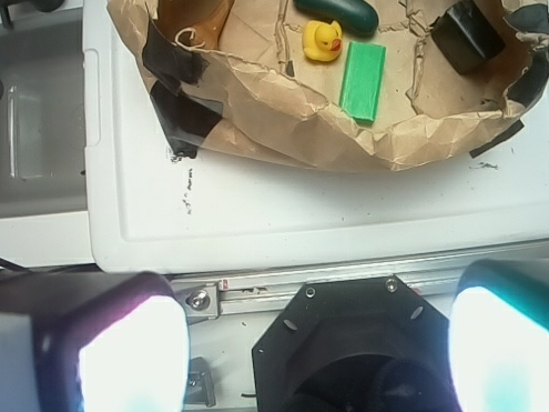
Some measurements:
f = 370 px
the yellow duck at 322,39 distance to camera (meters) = 0.277
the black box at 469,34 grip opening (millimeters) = 42
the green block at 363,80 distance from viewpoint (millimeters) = 286
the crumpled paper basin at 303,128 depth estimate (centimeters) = 18.9
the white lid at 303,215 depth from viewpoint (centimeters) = 28.9
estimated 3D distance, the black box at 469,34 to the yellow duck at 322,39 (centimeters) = 10.6
